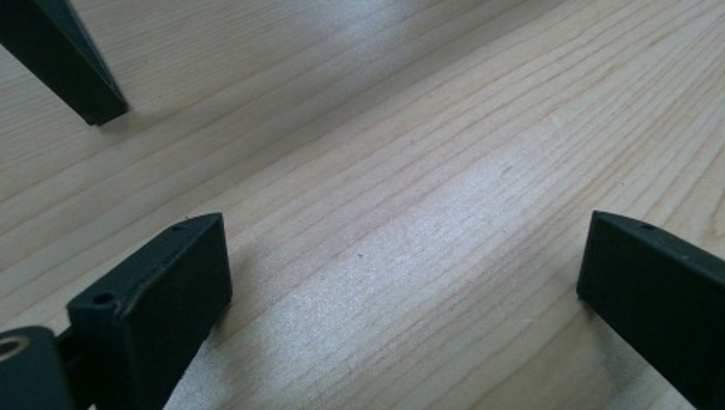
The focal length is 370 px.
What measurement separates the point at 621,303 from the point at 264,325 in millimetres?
101

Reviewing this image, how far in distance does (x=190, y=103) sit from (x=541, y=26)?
0.18m

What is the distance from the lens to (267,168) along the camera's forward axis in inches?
6.02

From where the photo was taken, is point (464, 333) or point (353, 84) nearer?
point (464, 333)

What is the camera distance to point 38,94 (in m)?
0.18

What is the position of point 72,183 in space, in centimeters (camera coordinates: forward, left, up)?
(15.3, 12.1, 0.9)

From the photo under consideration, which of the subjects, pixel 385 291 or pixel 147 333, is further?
pixel 385 291

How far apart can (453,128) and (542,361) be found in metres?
0.09

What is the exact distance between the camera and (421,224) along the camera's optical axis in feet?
0.46

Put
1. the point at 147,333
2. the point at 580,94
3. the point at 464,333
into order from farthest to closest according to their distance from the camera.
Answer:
the point at 580,94 > the point at 464,333 > the point at 147,333

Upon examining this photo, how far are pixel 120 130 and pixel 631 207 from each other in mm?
215

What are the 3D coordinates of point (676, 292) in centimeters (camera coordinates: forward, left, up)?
(7.1, -6.1, -1.7)

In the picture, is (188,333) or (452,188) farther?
(452,188)

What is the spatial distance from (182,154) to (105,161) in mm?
33

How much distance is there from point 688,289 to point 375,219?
0.300ft

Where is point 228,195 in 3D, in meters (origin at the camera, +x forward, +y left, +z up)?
(0.147, 0.053, 0.004)

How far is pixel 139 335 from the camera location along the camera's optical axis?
0.06 meters

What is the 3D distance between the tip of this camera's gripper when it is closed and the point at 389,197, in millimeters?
33

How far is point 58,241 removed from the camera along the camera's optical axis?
0.461 ft

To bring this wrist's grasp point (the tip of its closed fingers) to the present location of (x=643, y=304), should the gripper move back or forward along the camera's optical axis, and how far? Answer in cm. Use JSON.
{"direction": "back", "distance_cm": 3.5}

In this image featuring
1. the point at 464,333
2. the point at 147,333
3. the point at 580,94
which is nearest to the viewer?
the point at 147,333

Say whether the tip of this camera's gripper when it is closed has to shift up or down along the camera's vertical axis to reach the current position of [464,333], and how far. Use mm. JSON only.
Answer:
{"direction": "down", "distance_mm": 34}

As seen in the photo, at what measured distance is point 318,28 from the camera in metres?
0.19

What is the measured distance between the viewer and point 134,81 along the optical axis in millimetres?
180

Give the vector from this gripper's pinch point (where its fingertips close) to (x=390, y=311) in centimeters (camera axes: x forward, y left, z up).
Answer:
(1.0, 0.0, -2.8)

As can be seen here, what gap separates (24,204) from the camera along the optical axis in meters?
0.15

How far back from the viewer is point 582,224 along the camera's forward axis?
5.39 inches
